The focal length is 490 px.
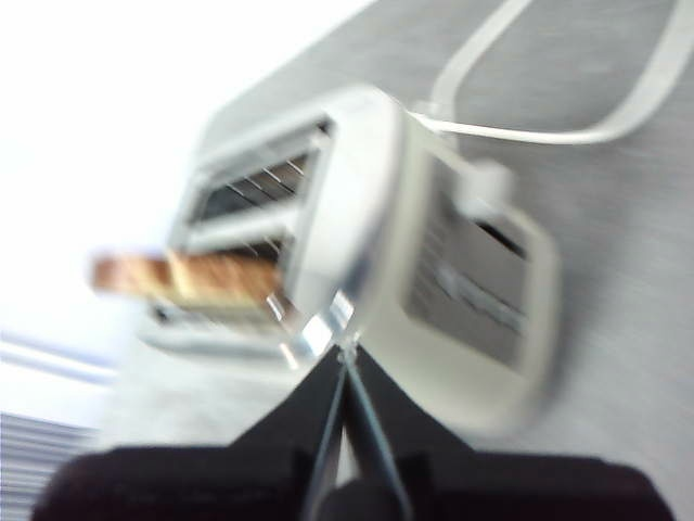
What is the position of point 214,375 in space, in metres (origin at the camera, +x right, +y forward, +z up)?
(-0.177, 0.614, -0.146)

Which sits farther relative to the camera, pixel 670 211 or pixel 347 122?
pixel 670 211

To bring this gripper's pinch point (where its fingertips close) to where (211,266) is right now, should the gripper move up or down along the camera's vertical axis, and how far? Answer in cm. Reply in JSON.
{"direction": "up", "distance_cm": 2.2}

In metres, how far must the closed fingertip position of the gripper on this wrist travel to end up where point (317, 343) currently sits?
0.079

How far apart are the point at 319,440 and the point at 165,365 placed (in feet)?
2.359

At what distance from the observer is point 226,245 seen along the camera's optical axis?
30.0 cm

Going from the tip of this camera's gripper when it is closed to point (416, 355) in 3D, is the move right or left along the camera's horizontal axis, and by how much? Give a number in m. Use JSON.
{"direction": "right", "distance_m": 0.028}

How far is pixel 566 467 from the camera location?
0.058m

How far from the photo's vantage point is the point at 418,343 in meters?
0.219

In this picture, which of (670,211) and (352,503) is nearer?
(352,503)

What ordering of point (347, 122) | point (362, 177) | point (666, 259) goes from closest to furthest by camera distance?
point (362, 177)
point (347, 122)
point (666, 259)

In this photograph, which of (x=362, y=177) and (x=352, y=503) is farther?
(x=362, y=177)

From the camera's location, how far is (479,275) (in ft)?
0.804

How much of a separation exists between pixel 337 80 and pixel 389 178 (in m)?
0.514

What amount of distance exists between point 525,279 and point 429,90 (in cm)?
31.3

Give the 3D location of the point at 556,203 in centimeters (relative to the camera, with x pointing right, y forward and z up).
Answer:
(14.7, 35.7, 4.0)

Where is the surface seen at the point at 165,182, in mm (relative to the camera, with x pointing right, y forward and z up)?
(-383, 988, 153)

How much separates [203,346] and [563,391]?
8.58 inches

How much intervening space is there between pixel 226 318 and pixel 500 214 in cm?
15.4

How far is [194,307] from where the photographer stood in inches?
10.94

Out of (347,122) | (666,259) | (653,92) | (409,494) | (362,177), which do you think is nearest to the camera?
(409,494)

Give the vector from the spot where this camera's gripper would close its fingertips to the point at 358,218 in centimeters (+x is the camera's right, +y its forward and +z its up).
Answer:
(0.1, 8.5, 4.4)

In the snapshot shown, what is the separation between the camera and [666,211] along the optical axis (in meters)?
0.300

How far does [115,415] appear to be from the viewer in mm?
807

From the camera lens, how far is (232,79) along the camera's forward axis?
0.910 meters

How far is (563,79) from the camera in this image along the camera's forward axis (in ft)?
1.305

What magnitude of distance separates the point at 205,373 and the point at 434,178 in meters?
0.503
